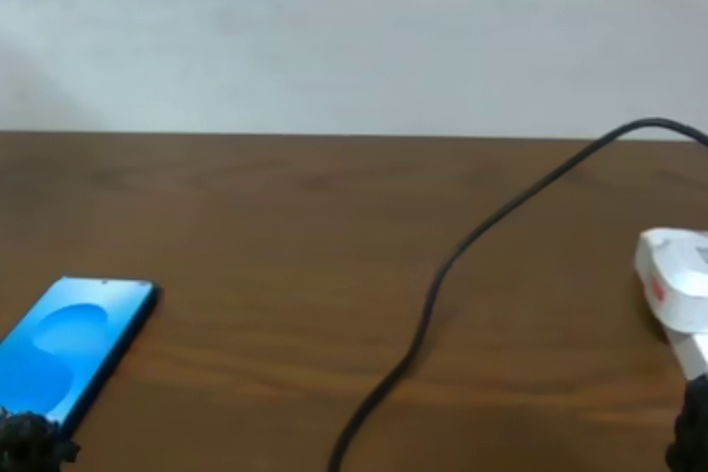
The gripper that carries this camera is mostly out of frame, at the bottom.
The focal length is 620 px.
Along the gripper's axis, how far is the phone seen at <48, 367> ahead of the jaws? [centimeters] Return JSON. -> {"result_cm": 20.8}
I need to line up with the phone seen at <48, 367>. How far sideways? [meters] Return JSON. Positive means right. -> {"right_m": -0.165}
